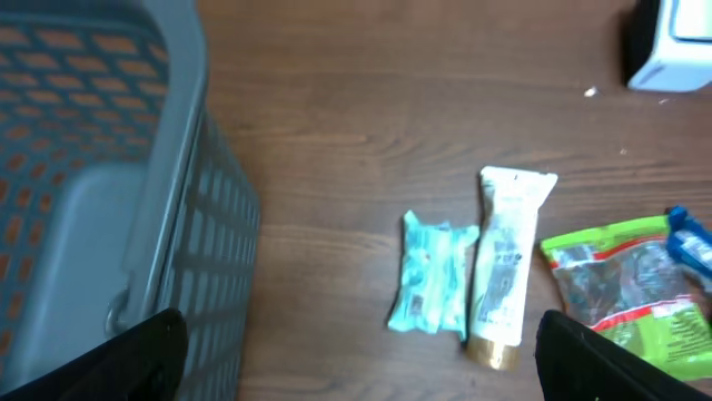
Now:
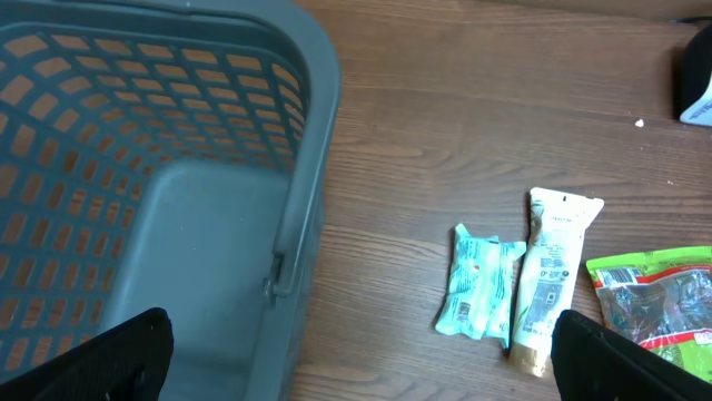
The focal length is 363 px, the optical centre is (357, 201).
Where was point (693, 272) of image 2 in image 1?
[648, 244]
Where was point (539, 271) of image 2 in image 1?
[492, 256]
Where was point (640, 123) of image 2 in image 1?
[589, 92]
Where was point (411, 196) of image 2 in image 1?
[356, 186]
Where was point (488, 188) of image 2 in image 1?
[438, 172]
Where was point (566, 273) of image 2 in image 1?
[519, 256]
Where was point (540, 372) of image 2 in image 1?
[497, 364]
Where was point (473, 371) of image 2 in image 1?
[431, 367]
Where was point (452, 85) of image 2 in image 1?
[394, 64]
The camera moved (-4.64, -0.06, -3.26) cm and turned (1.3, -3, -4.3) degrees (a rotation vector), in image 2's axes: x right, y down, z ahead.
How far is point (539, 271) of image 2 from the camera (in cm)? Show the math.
Match in image 1: (492, 256)
Lens distortion: small
Without the rotation = (492, 256) rotated by (-1.3, 3, 4.3) degrees = (510, 277)
Parallax in x = 510 − 539 = -29 px
Pixels from centre = 510 − 357 = 153 px
Depth = (focal length × move right − pixels from centre × move ahead) ÷ parallax = (363 × (-4.64) − 153 × (-3.26)) ÷ (-29) = (-1684.32 − (-498.78)) ÷ (-29) = -1185.54 ÷ (-29) = 40.9 cm
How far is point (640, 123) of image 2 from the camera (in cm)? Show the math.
Match in image 1: (589, 92)
Lens distortion: small
Without the rotation = (589, 92) rotated by (-1.3, 3, 4.3) degrees = (623, 116)
Parallax in x = 623 − 640 = -17 px
Pixels from centre = 623 − 357 = 266 px
Depth = (focal length × move right − pixels from centre × move ahead) ÷ parallax = (363 × (-4.64) − 266 × (-3.26)) ÷ (-17) = (-1684.32 − (-867.16)) ÷ (-17) = -817.16 ÷ (-17) = 48.1 cm
